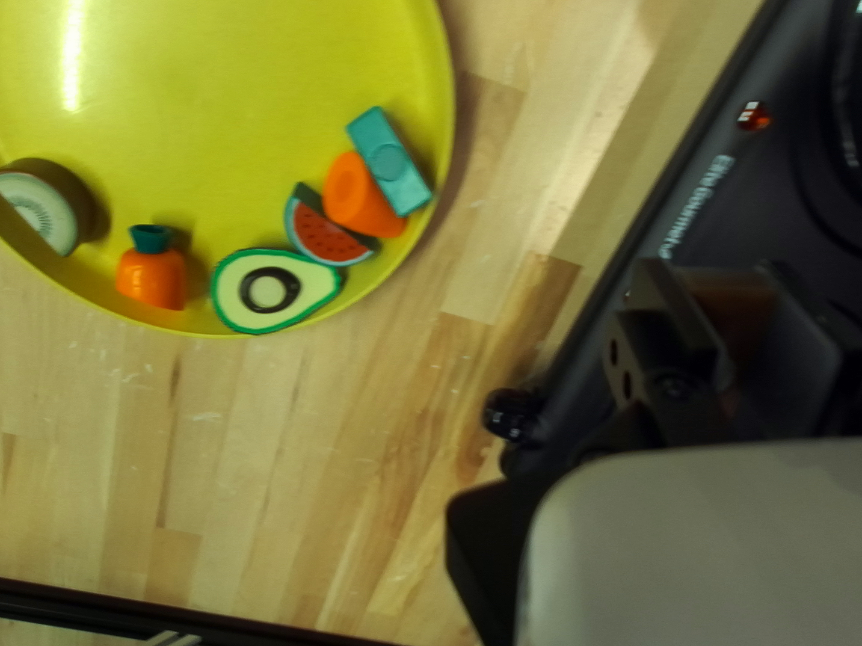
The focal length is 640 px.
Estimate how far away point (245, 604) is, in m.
0.528
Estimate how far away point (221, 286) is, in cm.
34.3
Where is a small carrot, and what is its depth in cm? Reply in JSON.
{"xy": [152, 267], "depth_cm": 33.3}
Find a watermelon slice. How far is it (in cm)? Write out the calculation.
Position in the image: (325, 242)
Edge pixels: (288, 201), (351, 265)
Size in the image = √((351 - 288)² + (265 - 201)²) = 90 px
Real size ≈ 4.6 cm
Depth = focal length × real size / size in the image = 640 × 4.6 / 90 = 32.7 cm
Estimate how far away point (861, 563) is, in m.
0.064
